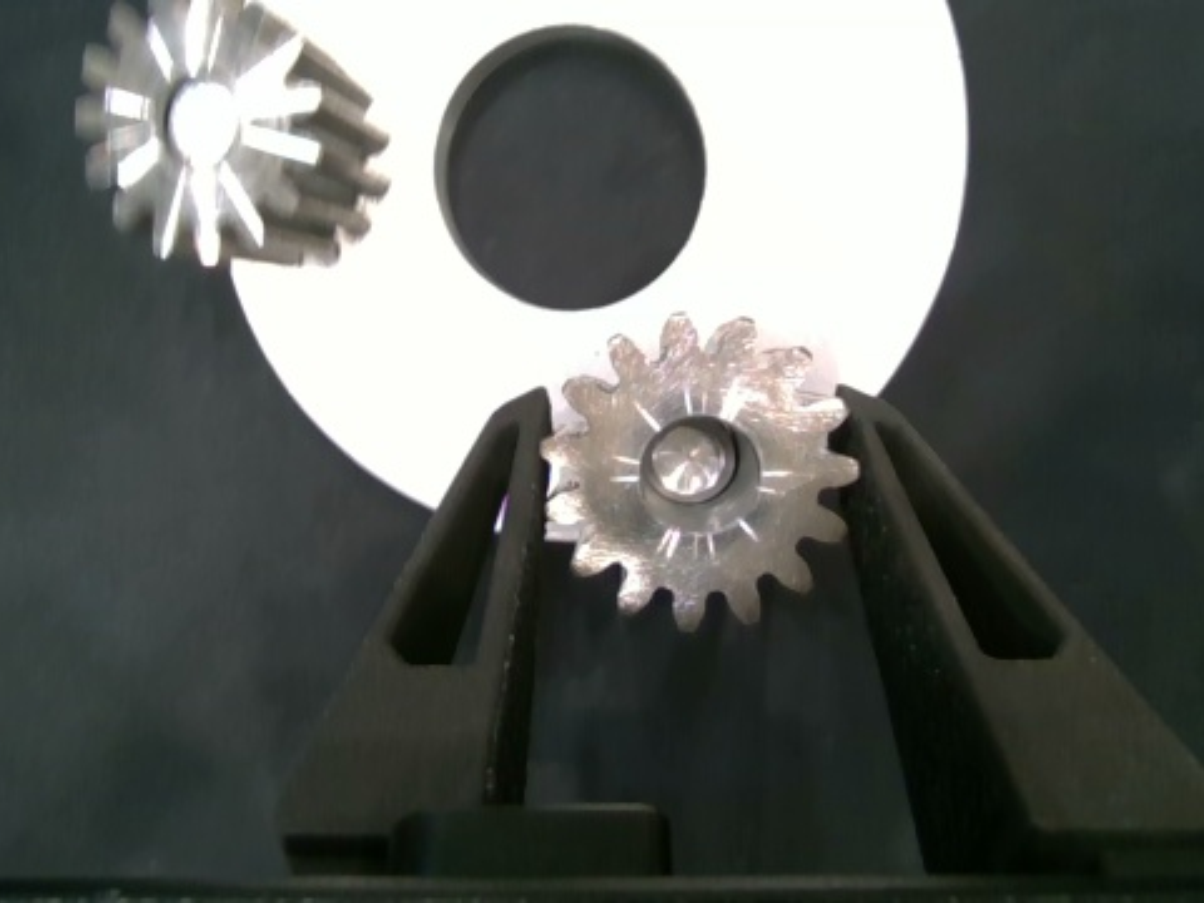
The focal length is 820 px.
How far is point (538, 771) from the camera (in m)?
0.173
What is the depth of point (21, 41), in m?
0.163
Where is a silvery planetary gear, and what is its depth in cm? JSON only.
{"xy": [693, 465], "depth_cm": 11.0}
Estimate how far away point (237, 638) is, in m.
0.177
